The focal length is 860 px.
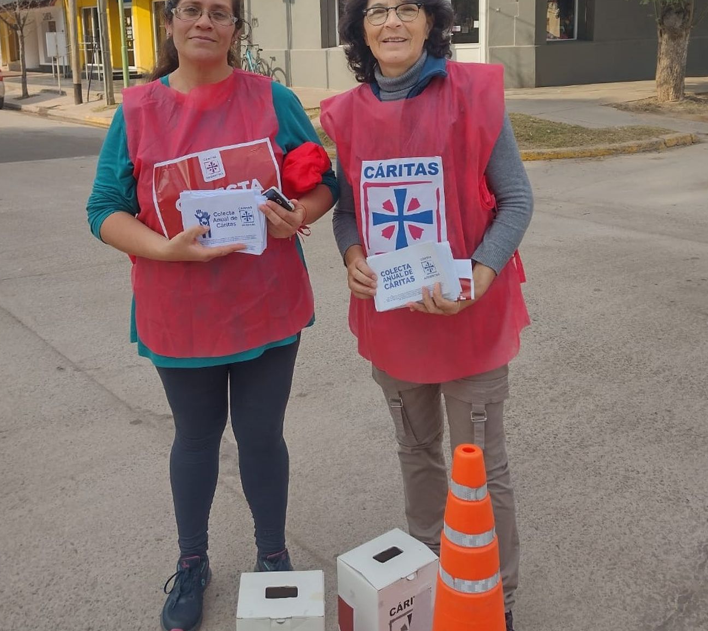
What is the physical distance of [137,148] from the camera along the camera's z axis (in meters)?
2.42

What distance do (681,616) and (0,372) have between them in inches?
148

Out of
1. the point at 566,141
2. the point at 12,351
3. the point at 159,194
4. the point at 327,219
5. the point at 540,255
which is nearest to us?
the point at 159,194

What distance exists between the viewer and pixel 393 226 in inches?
94.0

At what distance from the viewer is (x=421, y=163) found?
7.57 feet

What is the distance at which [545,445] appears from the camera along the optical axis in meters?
3.90

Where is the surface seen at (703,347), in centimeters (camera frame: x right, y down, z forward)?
(202, 18, 500)

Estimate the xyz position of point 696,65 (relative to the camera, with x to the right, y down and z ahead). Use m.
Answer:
(9.00, -6.58, 22.71)

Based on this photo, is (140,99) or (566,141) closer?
(140,99)

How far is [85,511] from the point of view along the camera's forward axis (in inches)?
134

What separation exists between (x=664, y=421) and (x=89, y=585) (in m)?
2.68

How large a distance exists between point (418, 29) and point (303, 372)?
109 inches

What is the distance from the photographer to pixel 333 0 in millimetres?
21154

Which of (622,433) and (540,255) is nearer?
(622,433)

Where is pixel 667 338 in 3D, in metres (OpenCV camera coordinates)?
(1.87, 0.14, 5.15)

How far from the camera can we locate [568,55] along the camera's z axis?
20.2 m

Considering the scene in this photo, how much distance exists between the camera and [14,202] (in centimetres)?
978

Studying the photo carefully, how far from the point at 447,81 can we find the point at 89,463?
7.91 ft

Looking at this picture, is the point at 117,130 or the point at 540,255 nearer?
the point at 117,130

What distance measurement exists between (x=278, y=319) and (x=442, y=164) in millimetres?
672

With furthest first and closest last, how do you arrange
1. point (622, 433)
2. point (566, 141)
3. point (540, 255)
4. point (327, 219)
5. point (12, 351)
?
1. point (566, 141)
2. point (327, 219)
3. point (540, 255)
4. point (12, 351)
5. point (622, 433)

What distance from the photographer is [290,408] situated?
437cm

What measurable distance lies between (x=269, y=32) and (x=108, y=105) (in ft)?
15.5
